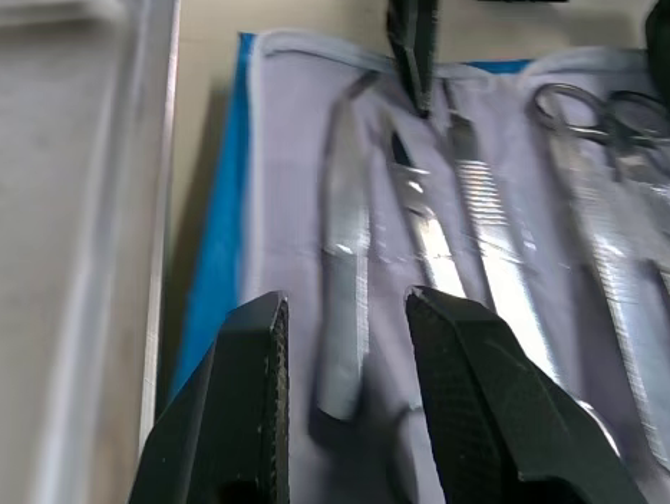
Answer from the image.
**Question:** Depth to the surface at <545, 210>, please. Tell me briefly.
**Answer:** It's roughly 0.149 m from the lens.

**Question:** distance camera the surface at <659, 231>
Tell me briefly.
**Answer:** Maybe 0.144 m.

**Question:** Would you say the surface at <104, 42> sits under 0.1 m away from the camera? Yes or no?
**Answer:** No.

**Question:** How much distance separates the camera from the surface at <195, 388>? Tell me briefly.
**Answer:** I'd estimate 0.071 m.

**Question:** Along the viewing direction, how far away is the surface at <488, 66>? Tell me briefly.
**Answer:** Close to 0.195 m.

